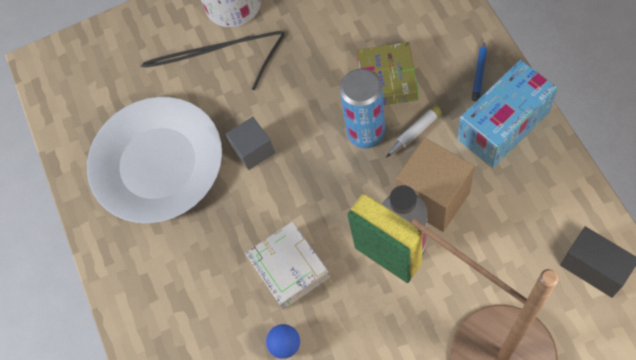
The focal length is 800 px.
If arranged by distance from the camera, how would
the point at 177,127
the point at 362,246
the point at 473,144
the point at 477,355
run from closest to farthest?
the point at 362,246 → the point at 477,355 → the point at 473,144 → the point at 177,127

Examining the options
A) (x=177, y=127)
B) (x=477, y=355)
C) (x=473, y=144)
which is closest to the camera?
(x=477, y=355)

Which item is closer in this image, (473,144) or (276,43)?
(473,144)

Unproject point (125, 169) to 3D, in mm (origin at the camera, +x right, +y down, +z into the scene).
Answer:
(-272, -15, 1135)

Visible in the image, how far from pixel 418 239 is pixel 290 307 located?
32.0 cm

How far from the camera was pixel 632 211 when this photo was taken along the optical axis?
194.4 cm

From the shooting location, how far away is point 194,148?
113.5cm

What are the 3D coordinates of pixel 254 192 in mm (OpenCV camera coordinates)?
(-87, 17, 1104)

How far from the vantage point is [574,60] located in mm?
2118

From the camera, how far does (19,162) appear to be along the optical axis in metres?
2.178

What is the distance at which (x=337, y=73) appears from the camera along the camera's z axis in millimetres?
1162

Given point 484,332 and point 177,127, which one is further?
point 177,127

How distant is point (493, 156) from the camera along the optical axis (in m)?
1.046

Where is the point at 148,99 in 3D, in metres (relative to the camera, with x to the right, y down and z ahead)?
(-0.243, -0.116, 1.156)

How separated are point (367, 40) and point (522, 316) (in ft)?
1.786

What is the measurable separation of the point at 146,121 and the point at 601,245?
2.091 feet

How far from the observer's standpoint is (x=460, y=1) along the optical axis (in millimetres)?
1186

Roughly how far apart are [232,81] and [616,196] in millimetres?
554

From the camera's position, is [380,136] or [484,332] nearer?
[484,332]

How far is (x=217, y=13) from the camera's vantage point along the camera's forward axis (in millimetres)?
1176

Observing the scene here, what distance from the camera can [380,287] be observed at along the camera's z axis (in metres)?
1.034

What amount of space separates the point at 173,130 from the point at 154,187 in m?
0.090

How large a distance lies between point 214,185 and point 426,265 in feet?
1.019
